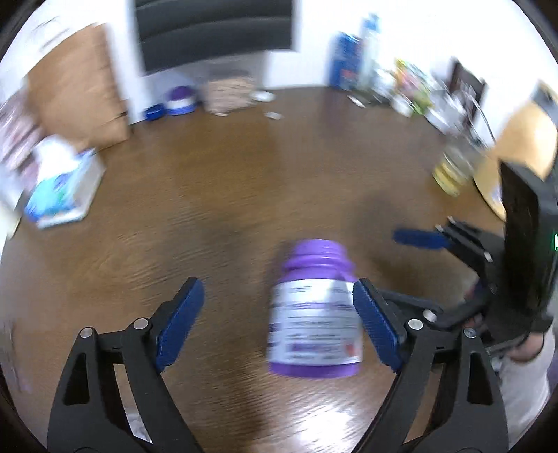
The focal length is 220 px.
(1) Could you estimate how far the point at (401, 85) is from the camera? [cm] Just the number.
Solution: 46.7
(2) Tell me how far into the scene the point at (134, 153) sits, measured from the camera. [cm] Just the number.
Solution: 29.3
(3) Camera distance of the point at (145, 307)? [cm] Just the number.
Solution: 16.5
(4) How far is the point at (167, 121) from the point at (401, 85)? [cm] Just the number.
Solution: 63.5
